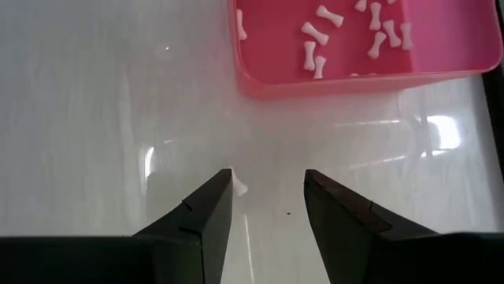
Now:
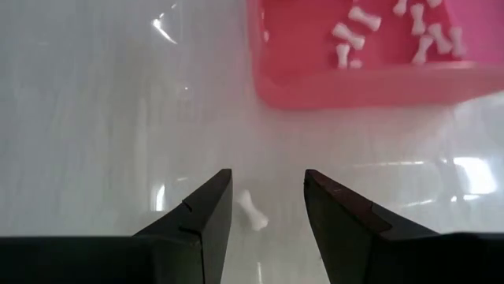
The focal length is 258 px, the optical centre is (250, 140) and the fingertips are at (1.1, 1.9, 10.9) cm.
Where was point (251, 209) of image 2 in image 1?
[236, 182]
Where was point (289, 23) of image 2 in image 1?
[264, 21]
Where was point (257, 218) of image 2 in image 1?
[240, 188]
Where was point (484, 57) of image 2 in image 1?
[430, 58]
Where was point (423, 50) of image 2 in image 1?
[377, 45]
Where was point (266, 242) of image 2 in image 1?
[249, 202]
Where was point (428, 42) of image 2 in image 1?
[382, 38]
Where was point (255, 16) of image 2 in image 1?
[233, 15]
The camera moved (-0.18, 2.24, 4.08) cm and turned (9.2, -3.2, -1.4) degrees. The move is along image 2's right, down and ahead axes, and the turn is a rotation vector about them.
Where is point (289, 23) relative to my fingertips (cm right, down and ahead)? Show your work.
Match in image 1: (264, 21)
Lens distortion: small
Corrected for the turn = (264, 21) rotated by (-9.2, 3.2, 1.4) degrees = (280, 68)
Shift in y = 68 − 23 = 45 px
Pixels from centre = 68 − 140 = -72 px
Depth = (focal length × move down − pixels from centre × move ahead) / shift = (258 × 2.24 − (-72) × 4.08) / 45 = (577.92 − (-293.76)) / 45 = 871.68 / 45 = 19.4 cm
Right of the camera = (x − centre x) × depth / focal length = (289 − 250) × 19.4 / 258 = 2.9 cm
Down from the camera = (y − centre y) × depth / focal length = (23 − 140) × 19.4 / 258 = -8.8 cm
Offset = (right, down, depth) − fingertips = (2.9, -8.8, 19.4) − (1.1, 1.9, 10.9) = (1.8, -10.7, 8.5) cm
Between the fingers? no
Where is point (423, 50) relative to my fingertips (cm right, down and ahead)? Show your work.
Match in image 1: (377, 45)
Lens distortion: small
Corrected for the turn = (377, 45) rotated by (-9.2, 3.2, 1.4) degrees = (391, 91)
Shift in y = 91 − 50 = 41 px
Pixels from centre = 91 − 140 = -49 px
Depth = (focal length × move down − pixels from centre × move ahead) / shift = (258 × 2.24 − (-49) × 4.08) / 41 = (577.92 − (-199.92)) / 41 = 777.84 / 41 = 19.0 cm
Right of the camera ≈ 12.9 cm
Down from the camera ≈ -6.7 cm
Offset = (right, down, depth) − fingertips = (12.9, -6.7, 19.0) − (1.1, 1.9, 10.9) = (11.8, -8.6, 8.1) cm
Between the fingers? no
